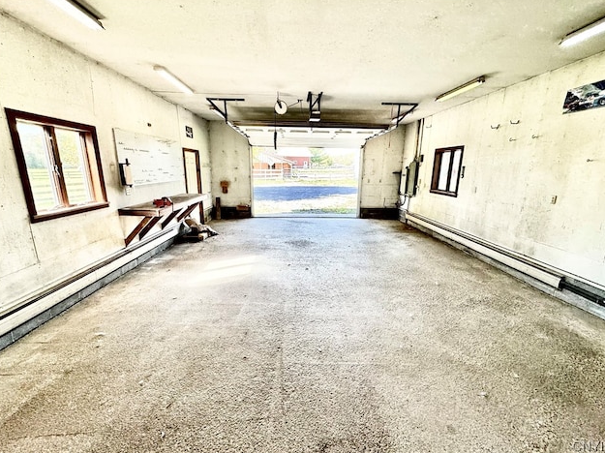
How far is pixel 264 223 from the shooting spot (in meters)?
7.74

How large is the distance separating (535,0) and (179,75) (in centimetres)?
427

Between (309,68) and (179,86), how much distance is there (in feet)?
7.48

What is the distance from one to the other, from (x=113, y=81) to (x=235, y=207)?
507 centimetres

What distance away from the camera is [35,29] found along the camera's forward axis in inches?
105

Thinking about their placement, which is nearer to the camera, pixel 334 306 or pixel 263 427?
pixel 263 427

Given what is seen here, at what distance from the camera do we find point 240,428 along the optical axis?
161 centimetres

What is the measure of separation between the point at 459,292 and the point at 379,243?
2420mm

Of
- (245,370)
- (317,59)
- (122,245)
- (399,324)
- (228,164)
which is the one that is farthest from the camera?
(228,164)

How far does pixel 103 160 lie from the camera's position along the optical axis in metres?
3.68

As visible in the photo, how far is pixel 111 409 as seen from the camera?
1.73 m

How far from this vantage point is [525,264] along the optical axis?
382 cm

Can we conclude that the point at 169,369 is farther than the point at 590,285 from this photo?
No

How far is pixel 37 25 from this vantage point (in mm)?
2595

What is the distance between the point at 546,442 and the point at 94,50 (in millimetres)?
5576

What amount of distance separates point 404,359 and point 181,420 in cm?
178

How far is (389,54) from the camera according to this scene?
3086mm

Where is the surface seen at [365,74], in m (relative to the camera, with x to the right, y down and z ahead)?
(0.94, -2.28, 3.77)

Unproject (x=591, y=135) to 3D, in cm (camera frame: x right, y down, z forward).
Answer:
(359, -112, 310)

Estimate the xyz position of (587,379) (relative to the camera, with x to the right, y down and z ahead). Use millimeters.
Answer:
(2295, 1236, 2014)

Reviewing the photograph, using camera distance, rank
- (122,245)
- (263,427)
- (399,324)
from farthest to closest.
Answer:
(122,245) > (399,324) > (263,427)

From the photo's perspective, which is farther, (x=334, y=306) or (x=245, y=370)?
(x=334, y=306)

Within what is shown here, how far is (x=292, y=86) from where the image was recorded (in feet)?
14.6
